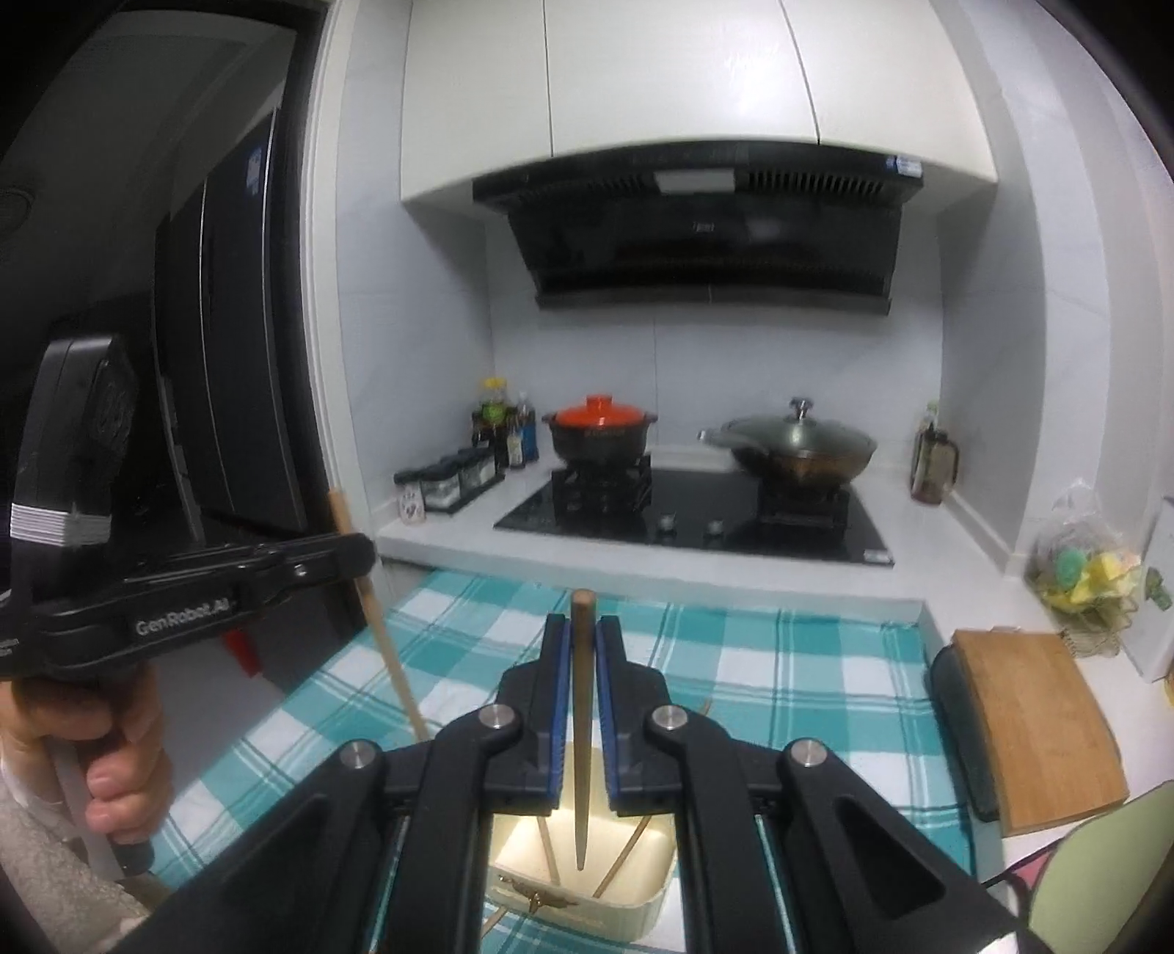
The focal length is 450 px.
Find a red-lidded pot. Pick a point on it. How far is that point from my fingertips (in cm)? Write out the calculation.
Where the fingertips would meet: at (583, 631), depth ≈ 12.9 cm
Red-lidded pot: at (601, 432), depth ≈ 88.9 cm
Ahead = object depth − fingertip depth = 88.9 − 12.9 = 76.0 cm
Right of the fingertips ≈ 4.2 cm
Down from the fingertips ≈ -18.6 cm
Total distance = √(ahead² + right² + down²) = √(76.0² + 4.2² + (-18.6)²) = 78.4 cm
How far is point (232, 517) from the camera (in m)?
1.073
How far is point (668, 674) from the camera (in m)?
0.552
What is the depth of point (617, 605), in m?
0.704
